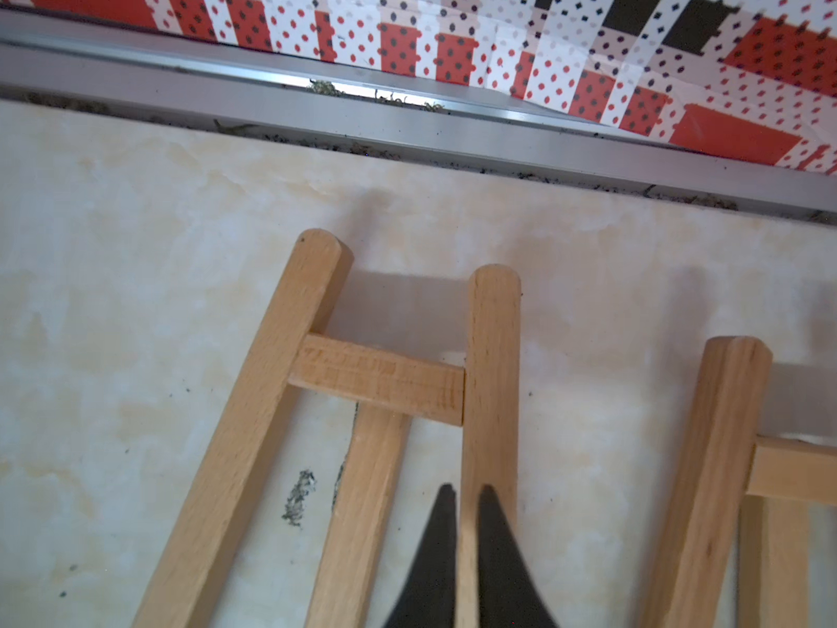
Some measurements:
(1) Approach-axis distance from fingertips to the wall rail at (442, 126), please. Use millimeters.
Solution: I'd say 152 millimeters.
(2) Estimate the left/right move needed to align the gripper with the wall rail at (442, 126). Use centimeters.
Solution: It's 1.1 centimeters left.
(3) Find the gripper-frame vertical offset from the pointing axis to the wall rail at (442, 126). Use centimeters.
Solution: You'd move 8.5 centimeters up.
